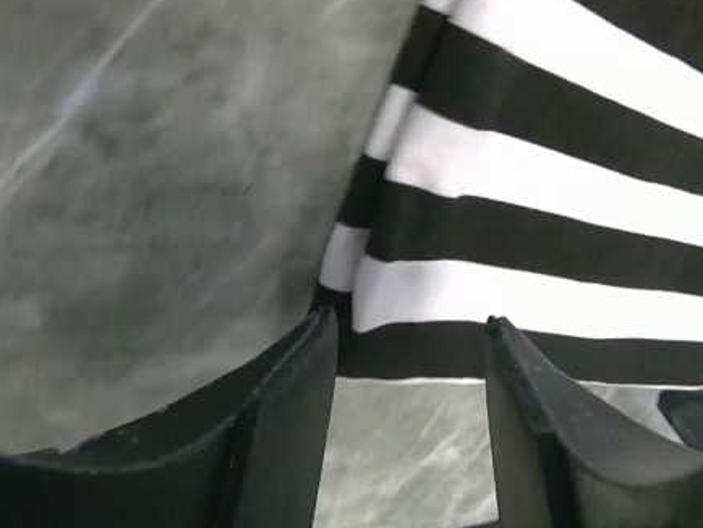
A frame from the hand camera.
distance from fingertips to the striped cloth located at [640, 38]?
The gap from the gripper tips to the striped cloth is around 10.7 cm.
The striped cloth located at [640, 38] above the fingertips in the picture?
Yes.
